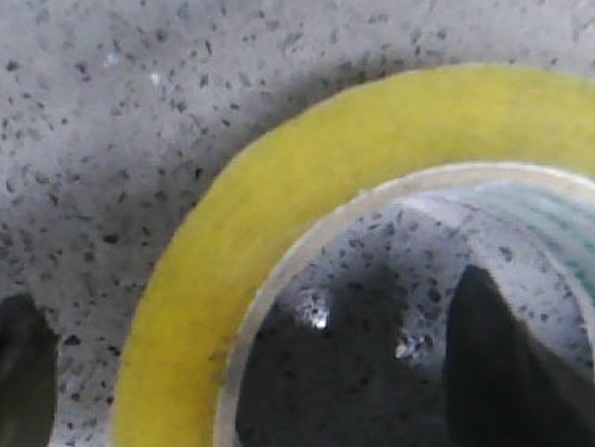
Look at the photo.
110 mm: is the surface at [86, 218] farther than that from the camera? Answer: yes
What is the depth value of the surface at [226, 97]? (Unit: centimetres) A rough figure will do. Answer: About 16 cm.
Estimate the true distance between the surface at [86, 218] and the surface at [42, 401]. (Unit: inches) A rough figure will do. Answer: It's about 2 in.
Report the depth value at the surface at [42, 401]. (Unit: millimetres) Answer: 107 mm from the camera.
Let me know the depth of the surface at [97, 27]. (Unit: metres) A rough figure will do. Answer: Close to 0.16 m.
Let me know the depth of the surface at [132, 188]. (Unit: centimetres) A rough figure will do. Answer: Around 16 cm.
